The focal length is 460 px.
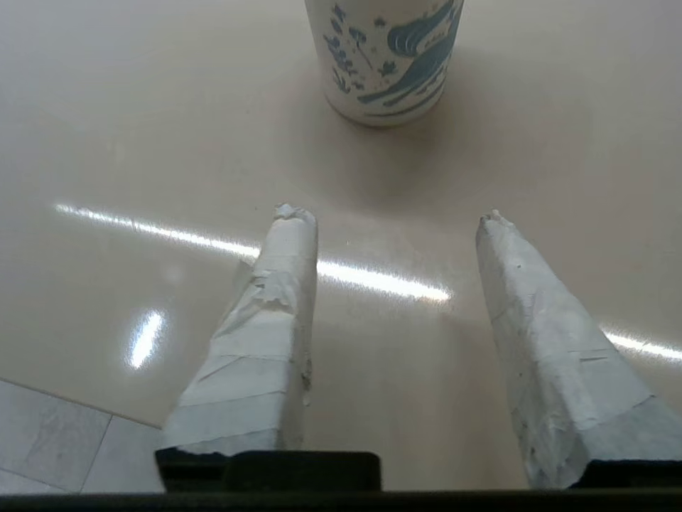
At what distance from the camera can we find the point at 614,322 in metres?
0.16

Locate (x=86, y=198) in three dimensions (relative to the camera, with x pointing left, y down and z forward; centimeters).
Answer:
(10.8, -2.4, 20.0)

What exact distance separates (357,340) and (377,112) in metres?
0.09

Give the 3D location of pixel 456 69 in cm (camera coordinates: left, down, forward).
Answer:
(-5.3, -8.5, 20.7)

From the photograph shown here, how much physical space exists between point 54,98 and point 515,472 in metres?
0.25

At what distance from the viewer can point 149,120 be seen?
21.3cm

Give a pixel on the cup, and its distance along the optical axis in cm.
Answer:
(386, 65), 16.2 cm

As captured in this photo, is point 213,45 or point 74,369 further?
point 213,45

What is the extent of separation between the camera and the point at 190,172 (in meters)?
0.20

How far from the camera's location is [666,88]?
193 mm

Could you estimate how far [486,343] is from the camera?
6.29 inches

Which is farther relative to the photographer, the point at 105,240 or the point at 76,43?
the point at 76,43

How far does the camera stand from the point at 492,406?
0.499ft

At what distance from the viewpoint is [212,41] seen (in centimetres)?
22.8

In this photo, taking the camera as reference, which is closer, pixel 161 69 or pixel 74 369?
pixel 74 369

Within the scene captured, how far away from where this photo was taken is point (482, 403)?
15.3cm

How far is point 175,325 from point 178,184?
6.1cm

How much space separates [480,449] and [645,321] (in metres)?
0.07
